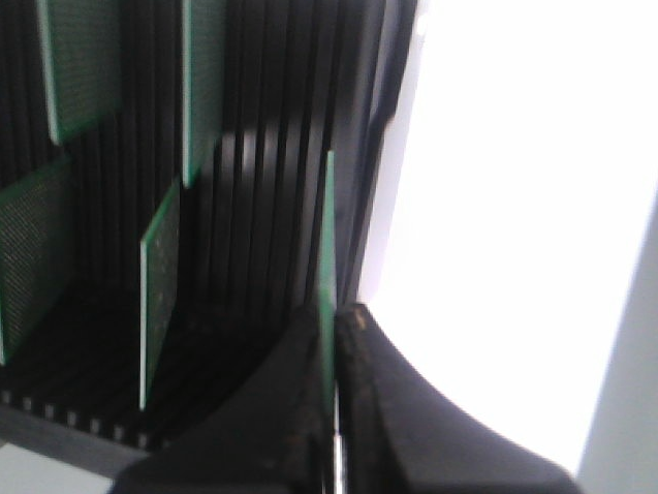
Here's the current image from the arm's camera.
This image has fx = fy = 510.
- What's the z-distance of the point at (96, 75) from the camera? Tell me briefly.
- Its depth is about 18.2 cm.
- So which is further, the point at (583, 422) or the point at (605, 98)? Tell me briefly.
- Probably the point at (583, 422).
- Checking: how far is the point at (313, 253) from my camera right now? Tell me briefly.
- 21.7 cm.
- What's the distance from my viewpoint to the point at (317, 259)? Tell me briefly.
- Maybe 21.8 cm.
